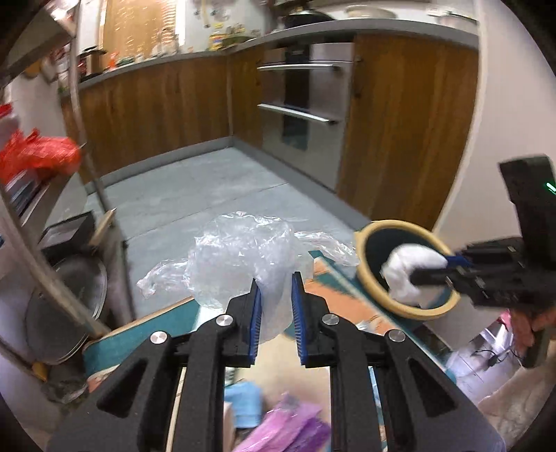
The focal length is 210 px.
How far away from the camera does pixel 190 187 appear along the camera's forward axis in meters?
1.108

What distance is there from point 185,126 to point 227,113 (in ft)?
1.102

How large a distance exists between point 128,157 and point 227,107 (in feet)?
2.655

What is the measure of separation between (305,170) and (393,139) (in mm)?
482

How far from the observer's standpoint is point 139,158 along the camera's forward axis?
1.223 metres

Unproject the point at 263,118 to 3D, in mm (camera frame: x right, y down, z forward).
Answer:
(-67, -618, 1091)

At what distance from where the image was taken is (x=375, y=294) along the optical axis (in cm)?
31.7

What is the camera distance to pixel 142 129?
111.9 cm

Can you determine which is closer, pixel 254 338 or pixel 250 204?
pixel 254 338

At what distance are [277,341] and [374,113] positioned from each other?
661mm

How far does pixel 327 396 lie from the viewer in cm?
21.7

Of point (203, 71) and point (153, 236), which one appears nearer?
point (153, 236)

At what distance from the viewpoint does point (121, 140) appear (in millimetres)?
1069

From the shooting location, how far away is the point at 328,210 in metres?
0.938

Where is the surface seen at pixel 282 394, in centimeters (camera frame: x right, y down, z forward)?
(1.0, 22.3, 22.5)

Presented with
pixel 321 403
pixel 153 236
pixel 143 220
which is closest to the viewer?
pixel 321 403

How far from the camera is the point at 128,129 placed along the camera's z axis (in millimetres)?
1055
